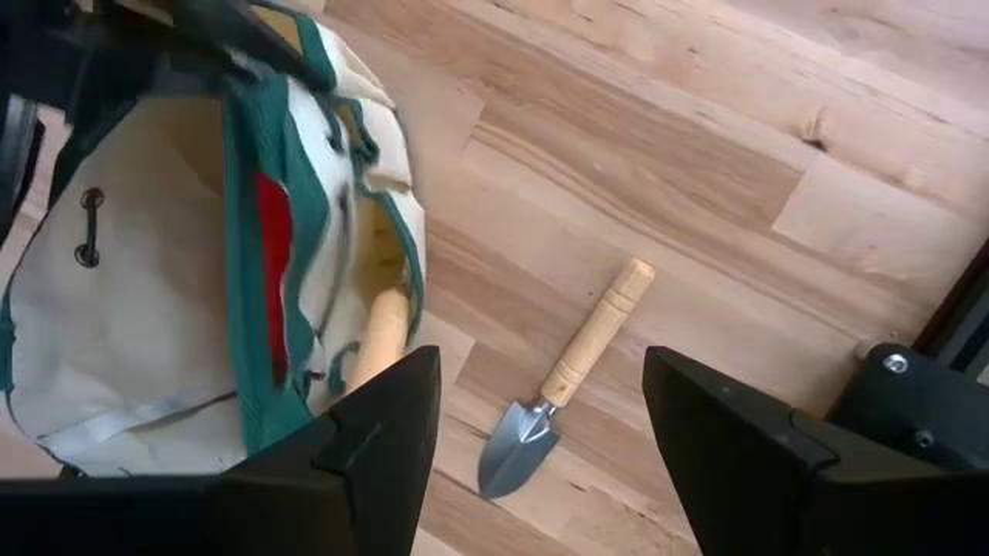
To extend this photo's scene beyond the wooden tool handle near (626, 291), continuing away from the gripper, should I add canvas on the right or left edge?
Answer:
Right.
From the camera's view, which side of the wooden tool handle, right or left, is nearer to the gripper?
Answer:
Left.
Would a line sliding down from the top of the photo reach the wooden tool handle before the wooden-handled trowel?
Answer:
Yes.
